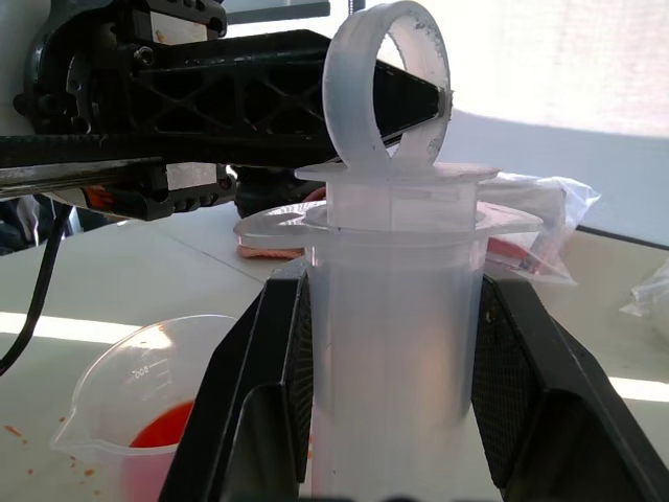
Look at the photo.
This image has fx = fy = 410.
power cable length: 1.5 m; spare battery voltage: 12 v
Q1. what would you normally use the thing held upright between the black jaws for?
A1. drawing up and squirting out liquid

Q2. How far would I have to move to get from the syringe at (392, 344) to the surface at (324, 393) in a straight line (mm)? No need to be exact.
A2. 20

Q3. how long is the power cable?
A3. 1.5 m

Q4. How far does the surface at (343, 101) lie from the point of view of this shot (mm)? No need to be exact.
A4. 75

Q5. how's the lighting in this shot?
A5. it's bright, with strips of strong sunlight falling across the table.

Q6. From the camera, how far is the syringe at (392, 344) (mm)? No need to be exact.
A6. 79

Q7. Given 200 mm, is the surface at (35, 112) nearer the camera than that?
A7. yes

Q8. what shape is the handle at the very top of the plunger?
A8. a round ring

